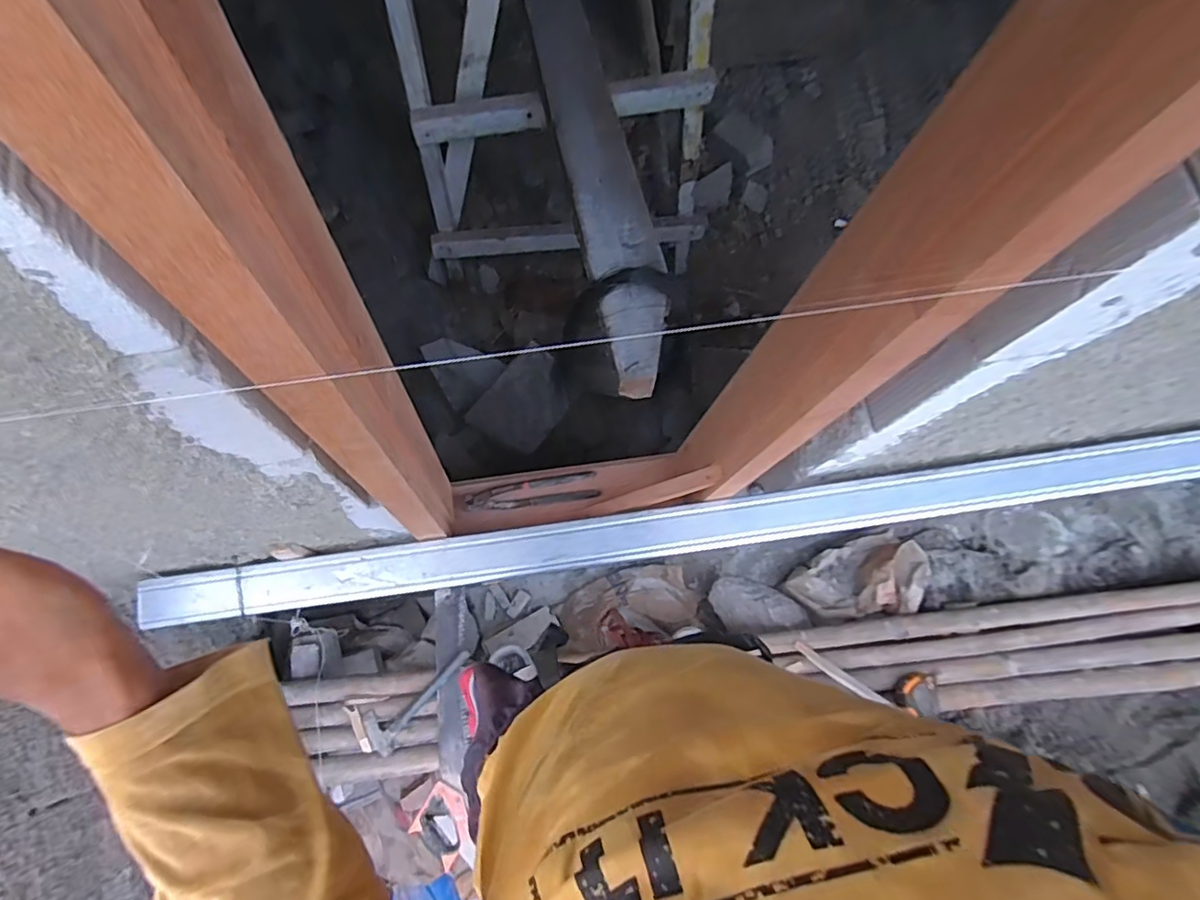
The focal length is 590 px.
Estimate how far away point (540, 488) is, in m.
0.98
